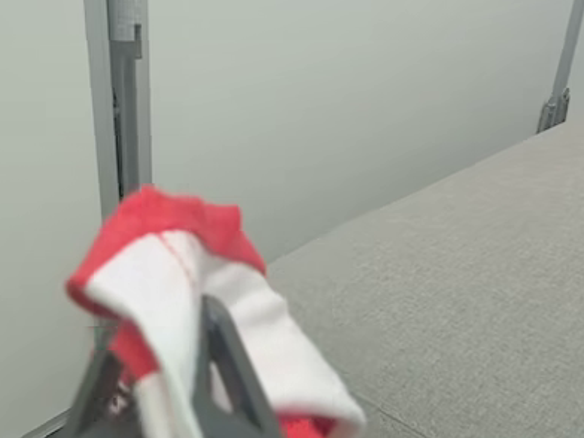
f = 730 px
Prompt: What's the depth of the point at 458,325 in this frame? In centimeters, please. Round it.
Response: The depth is 52 cm.

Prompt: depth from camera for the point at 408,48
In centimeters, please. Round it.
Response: Maybe 111 cm.

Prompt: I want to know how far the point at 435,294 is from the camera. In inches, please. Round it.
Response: Close to 22 in.

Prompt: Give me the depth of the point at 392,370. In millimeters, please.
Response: I'd estimate 496 mm.

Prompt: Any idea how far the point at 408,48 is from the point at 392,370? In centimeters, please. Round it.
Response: Roughly 72 cm in a straight line.

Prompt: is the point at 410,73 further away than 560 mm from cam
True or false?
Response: true

